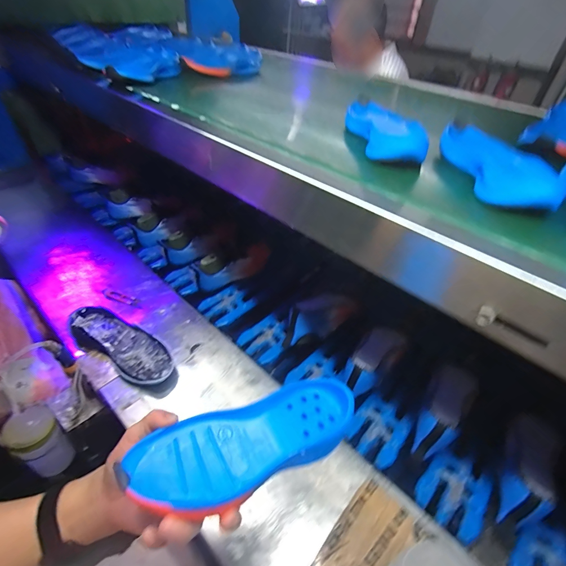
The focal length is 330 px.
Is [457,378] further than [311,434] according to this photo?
Yes

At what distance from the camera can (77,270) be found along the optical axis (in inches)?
32.14

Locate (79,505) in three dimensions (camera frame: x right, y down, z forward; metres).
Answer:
(-0.214, 0.233, 0.347)

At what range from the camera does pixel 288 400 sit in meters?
0.377

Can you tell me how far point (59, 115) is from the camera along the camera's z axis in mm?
1231

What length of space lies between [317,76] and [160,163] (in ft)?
2.370

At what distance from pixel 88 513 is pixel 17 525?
86 millimetres

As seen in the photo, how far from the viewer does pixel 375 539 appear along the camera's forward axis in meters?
0.459

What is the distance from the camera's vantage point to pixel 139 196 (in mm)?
1039

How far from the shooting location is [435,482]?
56.2 cm

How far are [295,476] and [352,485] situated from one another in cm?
8.7

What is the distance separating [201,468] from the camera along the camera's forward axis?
1.026 feet

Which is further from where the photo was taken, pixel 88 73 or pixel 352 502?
pixel 88 73

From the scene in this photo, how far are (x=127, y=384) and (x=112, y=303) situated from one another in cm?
22.9

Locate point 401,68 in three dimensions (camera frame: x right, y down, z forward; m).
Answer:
(0.469, -0.852, 1.288)

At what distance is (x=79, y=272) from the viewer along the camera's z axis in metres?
0.811

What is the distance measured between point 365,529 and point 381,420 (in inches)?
7.83

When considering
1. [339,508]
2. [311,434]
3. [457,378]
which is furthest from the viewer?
[457,378]

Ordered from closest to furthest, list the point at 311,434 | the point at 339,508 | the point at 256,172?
the point at 311,434
the point at 339,508
the point at 256,172

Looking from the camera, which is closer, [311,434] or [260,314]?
[311,434]

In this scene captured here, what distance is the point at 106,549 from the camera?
1.842 ft

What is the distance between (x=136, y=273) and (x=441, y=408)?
0.734m

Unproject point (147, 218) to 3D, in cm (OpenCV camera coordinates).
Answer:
(-40.3, -19.3, 95.9)
